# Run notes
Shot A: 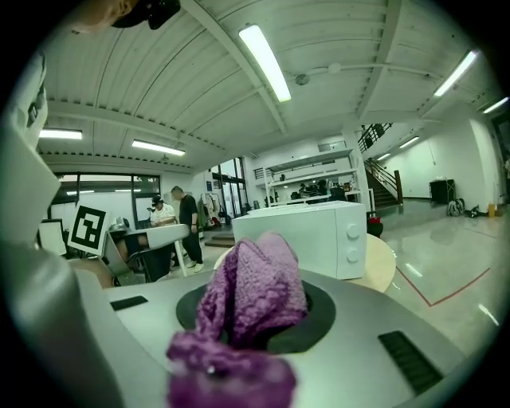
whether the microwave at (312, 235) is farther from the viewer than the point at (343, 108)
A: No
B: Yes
A
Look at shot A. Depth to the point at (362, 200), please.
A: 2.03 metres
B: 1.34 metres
A
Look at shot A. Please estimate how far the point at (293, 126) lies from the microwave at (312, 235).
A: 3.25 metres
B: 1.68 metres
A
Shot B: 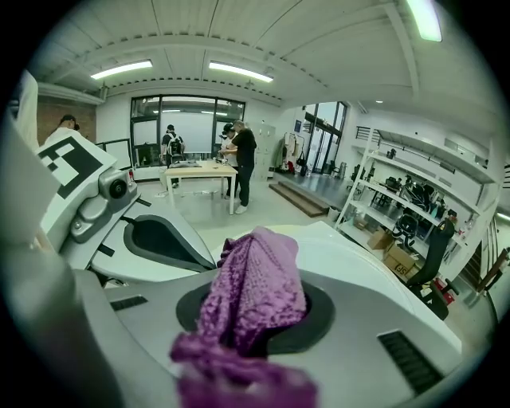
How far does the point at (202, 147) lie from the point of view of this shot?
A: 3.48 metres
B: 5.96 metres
A
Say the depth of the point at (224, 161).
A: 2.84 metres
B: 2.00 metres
B
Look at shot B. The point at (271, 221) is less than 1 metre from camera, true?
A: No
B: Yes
A
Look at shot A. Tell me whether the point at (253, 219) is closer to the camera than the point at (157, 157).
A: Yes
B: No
A
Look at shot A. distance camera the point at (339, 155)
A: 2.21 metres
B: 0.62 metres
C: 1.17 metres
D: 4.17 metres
A
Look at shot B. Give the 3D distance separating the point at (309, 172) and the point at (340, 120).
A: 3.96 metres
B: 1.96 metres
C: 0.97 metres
A
